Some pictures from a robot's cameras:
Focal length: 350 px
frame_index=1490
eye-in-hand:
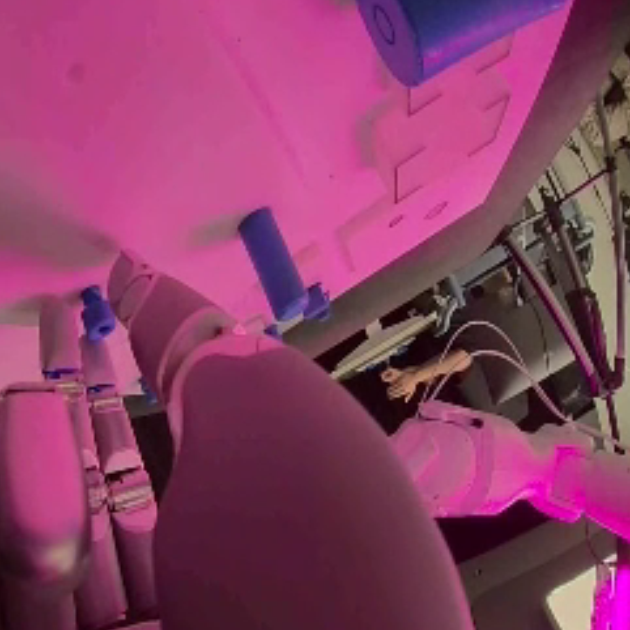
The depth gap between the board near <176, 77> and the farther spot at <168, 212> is 4.4 centimetres.
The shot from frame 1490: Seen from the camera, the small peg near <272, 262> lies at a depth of 14.4 centimetres.
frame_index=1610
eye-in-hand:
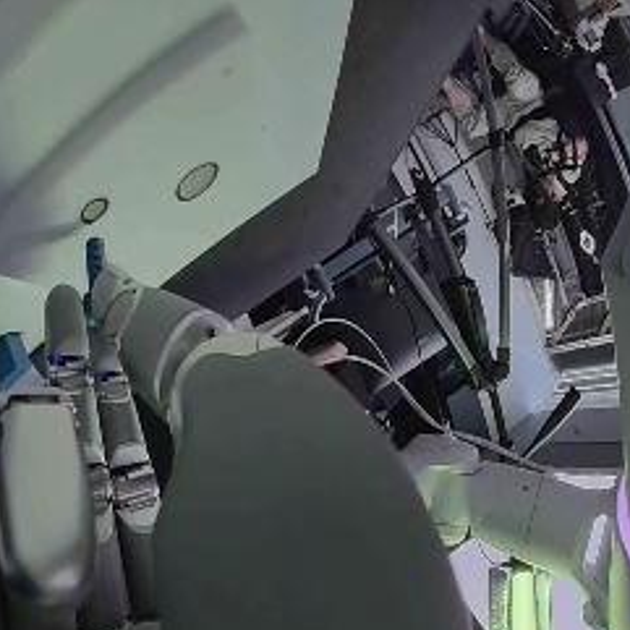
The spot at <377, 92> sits 23.0 centimetres from the camera.
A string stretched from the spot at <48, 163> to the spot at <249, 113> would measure 9.1 centimetres.
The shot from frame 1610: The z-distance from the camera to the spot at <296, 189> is 29.2 centimetres.
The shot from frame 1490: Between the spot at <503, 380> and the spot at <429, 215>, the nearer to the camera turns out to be the spot at <429, 215>.
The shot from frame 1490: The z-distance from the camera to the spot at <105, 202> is 10.4 centimetres.
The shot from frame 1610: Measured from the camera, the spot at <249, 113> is 15.5 centimetres away.
